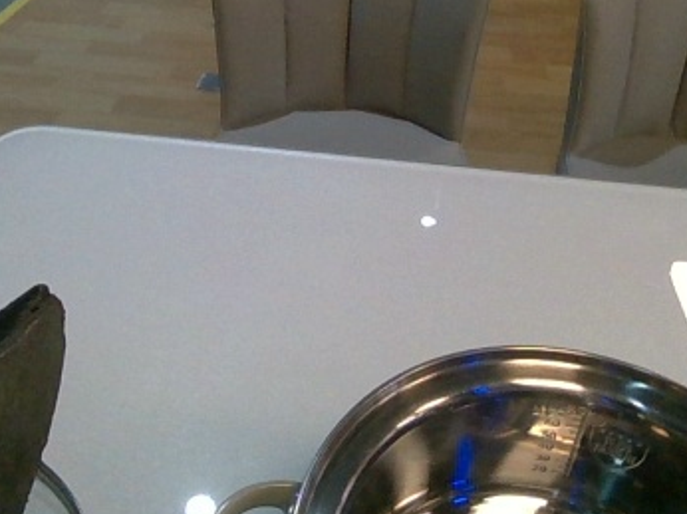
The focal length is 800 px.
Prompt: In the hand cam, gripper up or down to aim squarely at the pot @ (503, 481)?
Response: Down.

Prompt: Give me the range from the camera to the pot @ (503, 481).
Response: 39.2 cm.

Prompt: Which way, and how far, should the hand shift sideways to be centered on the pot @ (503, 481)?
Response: 8.6 cm to the right.

